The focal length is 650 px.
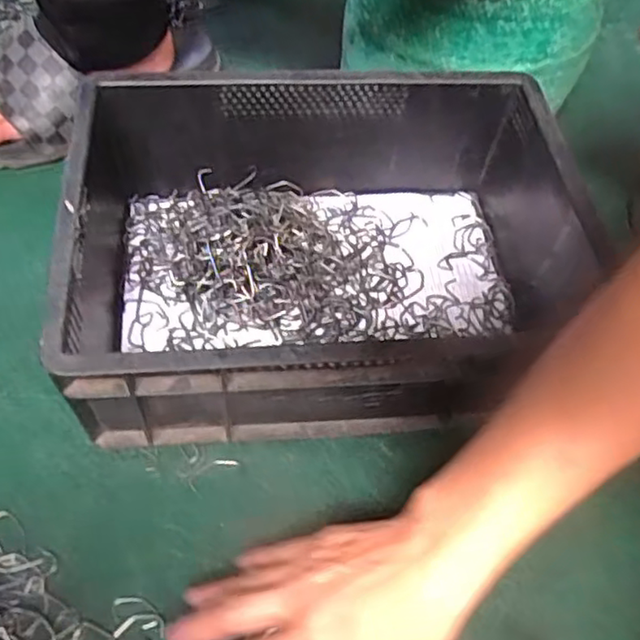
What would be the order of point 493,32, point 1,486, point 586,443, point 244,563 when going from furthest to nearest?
point 493,32 → point 1,486 → point 244,563 → point 586,443

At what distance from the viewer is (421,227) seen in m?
0.555

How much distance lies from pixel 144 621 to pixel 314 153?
14.41 inches

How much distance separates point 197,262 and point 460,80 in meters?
0.242

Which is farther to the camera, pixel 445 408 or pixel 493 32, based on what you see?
pixel 493 32

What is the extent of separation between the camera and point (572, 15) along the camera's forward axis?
1.731ft

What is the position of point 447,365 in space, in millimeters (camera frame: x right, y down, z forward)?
(72, 26, 372)

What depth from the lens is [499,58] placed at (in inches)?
21.30

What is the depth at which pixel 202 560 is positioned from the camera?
0.395 meters

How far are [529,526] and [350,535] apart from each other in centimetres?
8.8

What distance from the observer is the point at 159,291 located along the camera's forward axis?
1.624 ft

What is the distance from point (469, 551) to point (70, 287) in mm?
251

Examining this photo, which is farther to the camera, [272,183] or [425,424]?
[272,183]

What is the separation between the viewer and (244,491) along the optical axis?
0.425 m

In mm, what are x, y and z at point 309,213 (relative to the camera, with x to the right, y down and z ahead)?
(-10, -89, 546)

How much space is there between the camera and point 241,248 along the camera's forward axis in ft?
1.597

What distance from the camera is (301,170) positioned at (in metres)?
0.548

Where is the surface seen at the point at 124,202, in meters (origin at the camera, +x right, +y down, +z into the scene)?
(-0.165, -0.098, 0.546)

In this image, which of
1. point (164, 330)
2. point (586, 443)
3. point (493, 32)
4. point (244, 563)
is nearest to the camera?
point (586, 443)

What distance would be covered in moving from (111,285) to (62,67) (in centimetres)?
19.9

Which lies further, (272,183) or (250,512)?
(272,183)

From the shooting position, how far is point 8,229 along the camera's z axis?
1.725 feet

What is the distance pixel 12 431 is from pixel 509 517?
1.061ft
